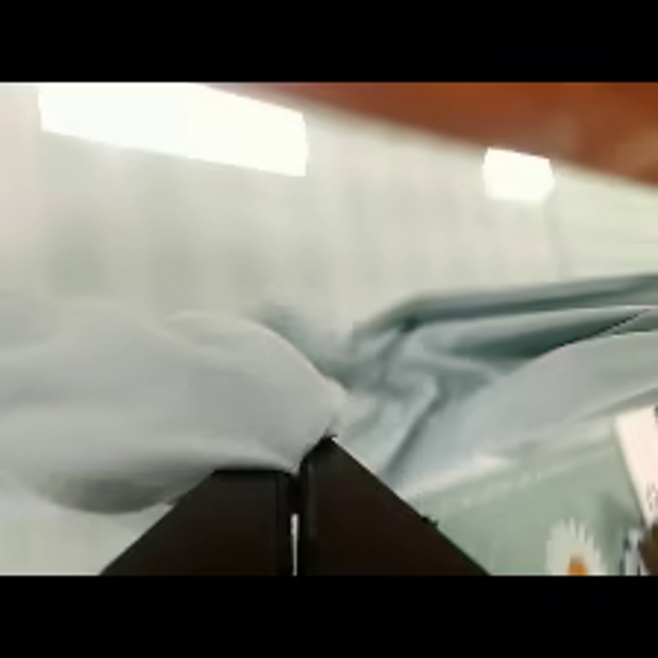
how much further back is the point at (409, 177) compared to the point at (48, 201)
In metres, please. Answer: 0.257 m.
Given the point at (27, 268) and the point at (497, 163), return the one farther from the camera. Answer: The point at (497, 163).
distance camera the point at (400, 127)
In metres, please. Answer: 0.741 m.
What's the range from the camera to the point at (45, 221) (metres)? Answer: 0.475 m.
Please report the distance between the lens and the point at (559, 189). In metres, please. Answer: 0.907 m.
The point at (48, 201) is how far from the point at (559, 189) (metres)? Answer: 0.667 m.
